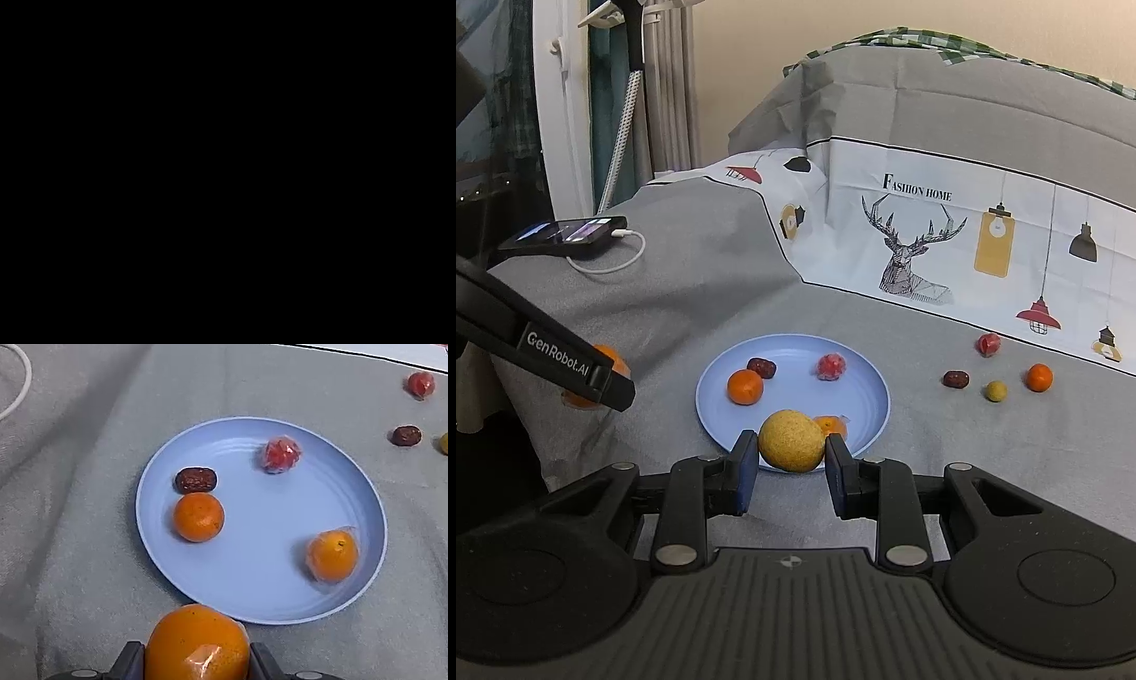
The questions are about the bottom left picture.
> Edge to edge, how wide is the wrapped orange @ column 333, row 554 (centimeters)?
4.0 centimeters
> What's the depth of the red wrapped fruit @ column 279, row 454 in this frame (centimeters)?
39.7 centimeters
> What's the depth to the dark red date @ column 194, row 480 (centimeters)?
38.4 centimeters
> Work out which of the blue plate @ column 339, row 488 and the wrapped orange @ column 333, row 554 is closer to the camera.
the wrapped orange
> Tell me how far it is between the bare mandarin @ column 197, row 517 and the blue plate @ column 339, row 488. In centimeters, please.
13.6 centimeters
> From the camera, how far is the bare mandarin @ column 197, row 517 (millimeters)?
352 millimeters
